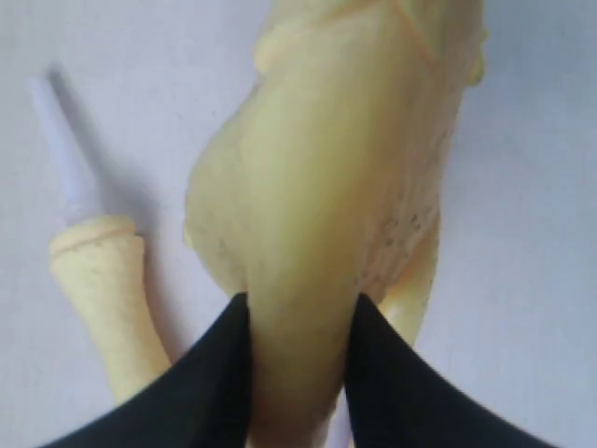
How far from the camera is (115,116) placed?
249mm

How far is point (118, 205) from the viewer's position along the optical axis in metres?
0.241

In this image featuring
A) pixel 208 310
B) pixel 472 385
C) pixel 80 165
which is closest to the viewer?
pixel 472 385

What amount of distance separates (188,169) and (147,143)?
28 mm

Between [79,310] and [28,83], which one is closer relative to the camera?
[79,310]

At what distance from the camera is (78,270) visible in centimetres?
20.4

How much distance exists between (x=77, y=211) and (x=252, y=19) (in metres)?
0.136

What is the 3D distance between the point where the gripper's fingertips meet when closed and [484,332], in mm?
114

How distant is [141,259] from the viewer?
0.732ft

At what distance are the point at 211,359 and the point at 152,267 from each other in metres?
0.160

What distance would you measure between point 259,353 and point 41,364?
0.188 meters

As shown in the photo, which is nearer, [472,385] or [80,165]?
[472,385]

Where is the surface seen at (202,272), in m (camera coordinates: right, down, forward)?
(-0.047, 0.034, 0.226)

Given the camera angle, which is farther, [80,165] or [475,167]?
[80,165]

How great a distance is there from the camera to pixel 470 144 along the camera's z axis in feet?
0.700

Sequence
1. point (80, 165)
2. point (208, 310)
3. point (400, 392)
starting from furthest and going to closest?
point (80, 165) > point (208, 310) > point (400, 392)

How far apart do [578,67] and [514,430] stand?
19.8cm

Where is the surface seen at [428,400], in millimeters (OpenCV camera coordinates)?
(20, 30, 71)

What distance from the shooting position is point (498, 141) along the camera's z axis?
21.1 cm

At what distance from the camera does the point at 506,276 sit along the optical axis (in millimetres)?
201

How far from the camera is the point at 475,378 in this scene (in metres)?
0.197

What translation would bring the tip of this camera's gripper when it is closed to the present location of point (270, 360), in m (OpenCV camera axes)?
(-0.008, 0.003, -0.019)

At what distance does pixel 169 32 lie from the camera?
25.0 cm

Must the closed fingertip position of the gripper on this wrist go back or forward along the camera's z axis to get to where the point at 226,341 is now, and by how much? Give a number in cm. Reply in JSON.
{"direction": "back", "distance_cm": 3.0}

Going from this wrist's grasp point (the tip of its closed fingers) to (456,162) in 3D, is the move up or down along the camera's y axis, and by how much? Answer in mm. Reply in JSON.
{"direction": "up", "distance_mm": 50}

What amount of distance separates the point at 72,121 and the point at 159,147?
0.181 ft

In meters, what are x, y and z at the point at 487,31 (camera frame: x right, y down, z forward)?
(0.090, -0.081, 0.220)
